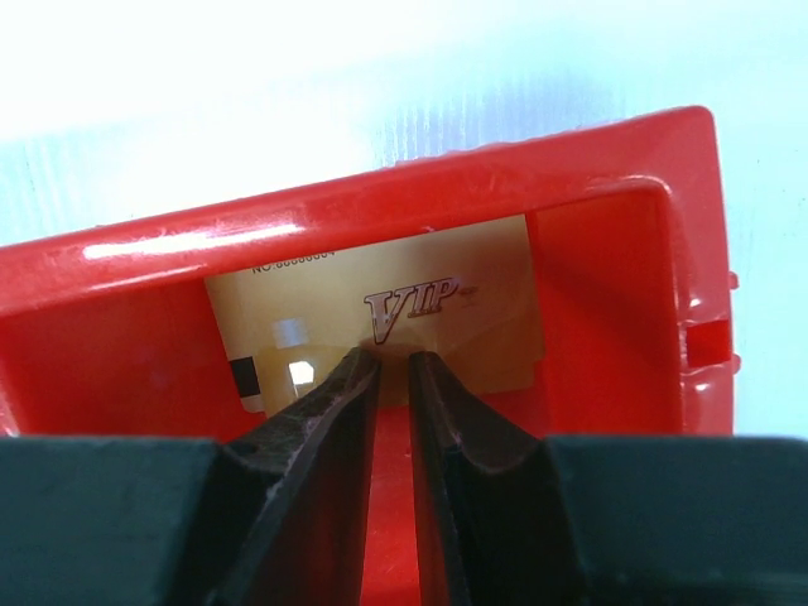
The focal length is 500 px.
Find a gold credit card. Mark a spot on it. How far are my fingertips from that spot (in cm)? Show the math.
Where the fingertips would meet: pixel (392, 361), depth ≈ 14.9 cm
Gold credit card: pixel (450, 293), depth ≈ 14.4 cm
Ahead = object depth - fingertip depth = 14.4 - 14.9 = -0.5 cm
Right of the fingertips ≈ 1.7 cm
Down from the fingertips ≈ -2.0 cm
Straight-line distance = √(ahead² + right² + down²) = √((-0.5)² + 1.7² + (-2.0)²) = 2.7 cm
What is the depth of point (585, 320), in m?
0.117
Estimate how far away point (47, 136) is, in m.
0.142
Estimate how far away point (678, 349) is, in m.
0.078
